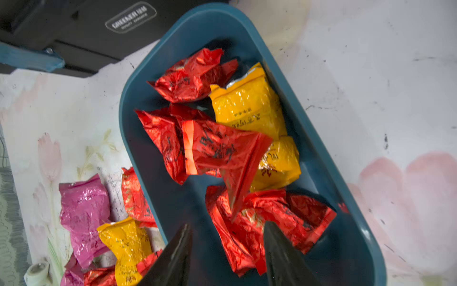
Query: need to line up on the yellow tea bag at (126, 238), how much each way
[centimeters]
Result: 15.1 cm left and 14.3 cm down to line up with the yellow tea bag at (126, 238).
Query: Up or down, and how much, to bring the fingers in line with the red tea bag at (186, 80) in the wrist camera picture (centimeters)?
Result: 6.6 cm up in the wrist view.
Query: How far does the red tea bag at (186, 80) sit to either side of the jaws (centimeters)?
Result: That's 4.1 cm left.
